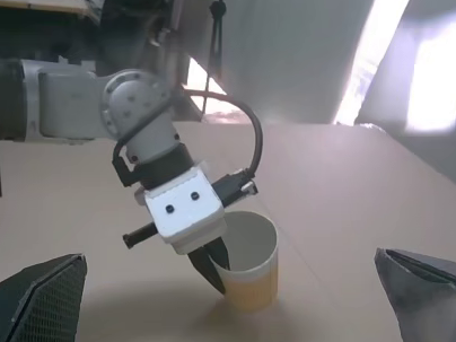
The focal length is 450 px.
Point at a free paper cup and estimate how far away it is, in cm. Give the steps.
Location: (251, 237)
Opposite edges: (245, 211), (245, 310)
Size in the image = 310 - 211 = 99 px
True size ≈ 9.6 cm
Distance = focal length × true size / size in the image = 450 × 9.6 / 99 = 43.6 cm
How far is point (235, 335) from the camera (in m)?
0.416
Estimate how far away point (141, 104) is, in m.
0.314
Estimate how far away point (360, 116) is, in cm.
103.4
